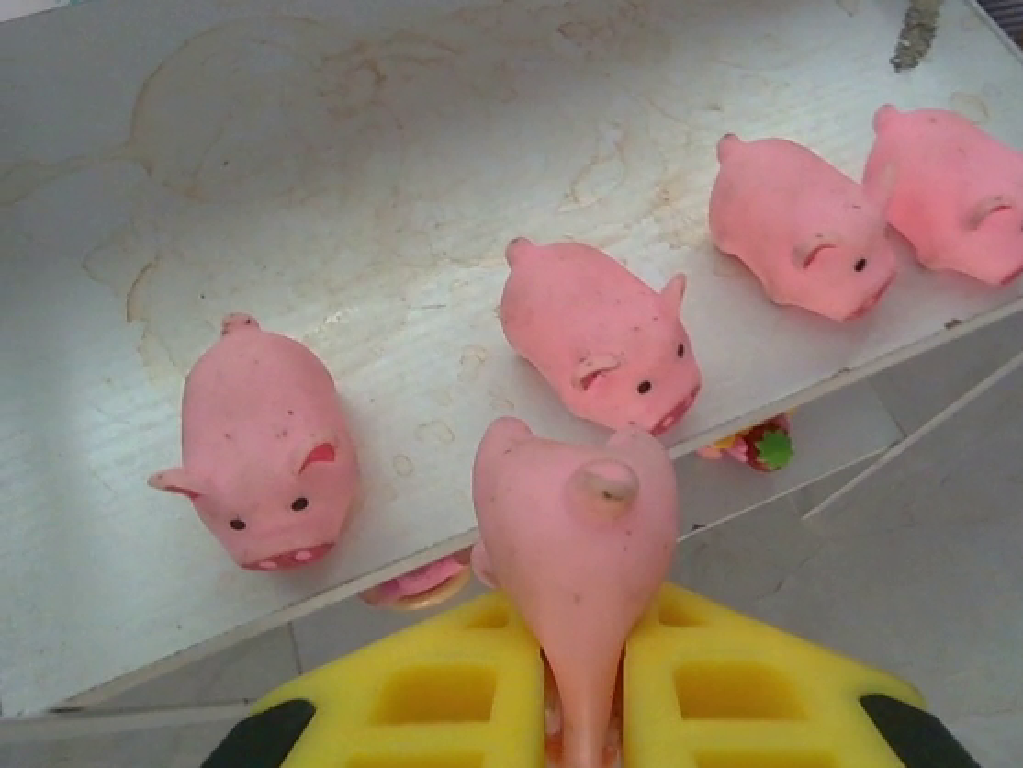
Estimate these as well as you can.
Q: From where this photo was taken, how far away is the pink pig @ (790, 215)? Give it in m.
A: I'd estimate 0.157 m.
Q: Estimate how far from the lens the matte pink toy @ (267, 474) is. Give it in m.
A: Around 0.132 m.
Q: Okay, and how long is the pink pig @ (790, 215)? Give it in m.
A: It's 0.045 m long.
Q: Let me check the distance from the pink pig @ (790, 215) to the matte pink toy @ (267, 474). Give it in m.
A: Around 0.118 m.
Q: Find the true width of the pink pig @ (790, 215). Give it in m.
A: 0.031 m or so.
